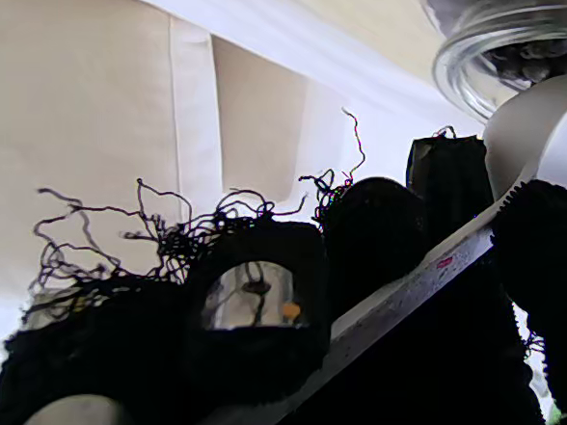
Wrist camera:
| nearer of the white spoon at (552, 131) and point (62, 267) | The white spoon at (552, 131) |
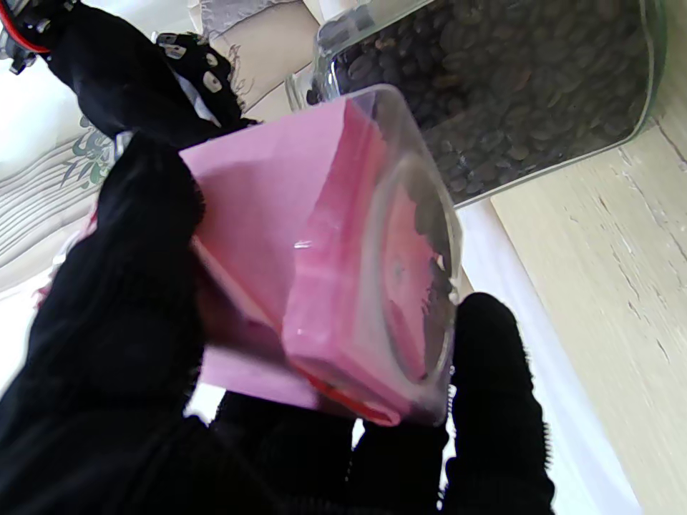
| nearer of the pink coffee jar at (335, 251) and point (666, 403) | The pink coffee jar at (335, 251) |
